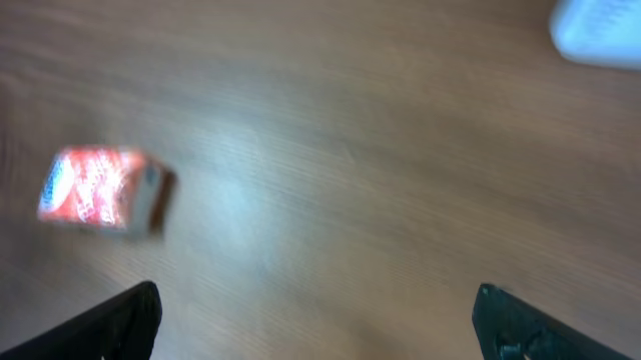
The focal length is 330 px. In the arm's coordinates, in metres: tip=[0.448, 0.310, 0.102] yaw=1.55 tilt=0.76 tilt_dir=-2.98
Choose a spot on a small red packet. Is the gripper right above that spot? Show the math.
Small red packet: pixel (103, 184)
Going straight down, the gripper lands at: (347, 291)
Offset right in the image ~ -0.158 m
Offset up in the image ~ 0.067 m
Image right, in the arm's axes = (cos(yaw), sin(yaw)) = (cos(1.55), sin(1.55)) = (0.021, 1.000)
Image up, in the arm's axes = (-sin(yaw), cos(yaw)) = (-1.000, 0.021)
Move = offset right * image right + offset up * image up = -0.158 * (0.021, 1.000) + 0.067 * (-1.000, 0.021) = (-0.070, -0.157) m
Goal = tip + move = (0.448, 0.310) + (-0.070, -0.157) = (0.378, 0.153) m
Length of the move = sqrt((-0.070)**2 + (-0.157)**2) = 0.172 m
Lined up (within 0.02 m)? 0.172 >= 0.02, so no
